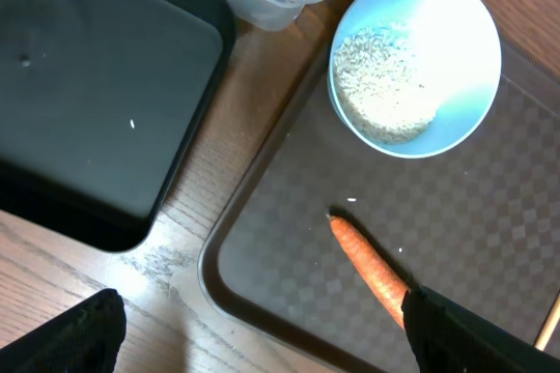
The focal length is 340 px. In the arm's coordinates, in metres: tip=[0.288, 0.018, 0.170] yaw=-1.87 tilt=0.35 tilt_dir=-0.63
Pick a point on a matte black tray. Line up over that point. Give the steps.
Matte black tray: pixel (474, 212)
Going straight down, the gripper lands at: (235, 202)
Offset right in the picture ~ 0.208 m
Offset up in the picture ~ -0.011 m
Picture right, in the arm's axes = (cos(yaw), sin(yaw)) = (cos(-1.87), sin(-1.87)) = (-0.295, -0.956)
Picture up, in the arm's axes = (-sin(yaw), cos(yaw)) = (0.956, -0.295)
Move = offset right * picture right + offset up * picture up = 0.208 * (-0.295, -0.956) + (-0.011) * (0.956, -0.295) = (-0.072, -0.196) m
Goal = tip + move = (0.288, 0.018) + (-0.072, -0.196) = (0.216, -0.178) m
Distance to move = sqrt((-0.072)**2 + (-0.196)**2) = 0.209 m
Lined up before the move (within 0.02 m)? 0.209 >= 0.02, so no
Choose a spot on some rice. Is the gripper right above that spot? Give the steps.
Rice: pixel (389, 104)
Going straight down, the gripper lands at: (235, 202)
Offset right in the picture ~ 0.115 m
Offset up in the picture ~ 0.077 m
Picture right, in the arm's axes = (cos(yaw), sin(yaw)) = (cos(-1.87), sin(-1.87)) = (-0.295, -0.956)
Picture up, in the arm's axes = (-sin(yaw), cos(yaw)) = (0.956, -0.295)
Move = offset right * picture right + offset up * picture up = 0.115 * (-0.295, -0.956) + 0.077 * (0.956, -0.295) = (0.040, -0.133) m
Goal = tip + move = (0.288, 0.018) + (0.040, -0.133) = (0.328, -0.115) m
Distance to move = sqrt(0.040**2 + (-0.133)**2) = 0.139 m
Lined up (within 0.02 m)? 0.139 >= 0.02, so no
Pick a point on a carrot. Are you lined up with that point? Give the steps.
Carrot: pixel (389, 288)
Going straight down, the gripper lands at: (235, 202)
Offset right in the picture ~ 0.122 m
Offset up in the picture ~ -0.068 m
Picture right, in the arm's axes = (cos(yaw), sin(yaw)) = (cos(-1.87), sin(-1.87)) = (-0.295, -0.956)
Picture up, in the arm's axes = (-sin(yaw), cos(yaw)) = (0.956, -0.295)
Move = offset right * picture right + offset up * picture up = 0.122 * (-0.295, -0.956) + (-0.068) * (0.956, -0.295) = (-0.101, -0.097) m
Goal = tip + move = (0.288, 0.018) + (-0.101, -0.097) = (0.187, -0.079) m
Distance to move = sqrt((-0.101)**2 + (-0.097)**2) = 0.140 m
Lined up (within 0.02 m)? 0.140 >= 0.02, so no
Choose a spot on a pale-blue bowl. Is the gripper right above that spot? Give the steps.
Pale-blue bowl: pixel (453, 29)
Going straight down, the gripper lands at: (235, 202)
Offset right in the picture ~ 0.156 m
Offset up in the picture ~ 0.130 m
Picture right, in the arm's axes = (cos(yaw), sin(yaw)) = (cos(-1.87), sin(-1.87)) = (-0.295, -0.956)
Picture up, in the arm's axes = (-sin(yaw), cos(yaw)) = (0.956, -0.295)
Move = offset right * picture right + offset up * picture up = 0.156 * (-0.295, -0.956) + 0.130 * (0.956, -0.295) = (0.078, -0.187) m
Goal = tip + move = (0.288, 0.018) + (0.078, -0.187) = (0.366, -0.169) m
Distance to move = sqrt(0.078**2 + (-0.187)**2) = 0.203 m
Lined up (within 0.02 m)? 0.203 >= 0.02, so no
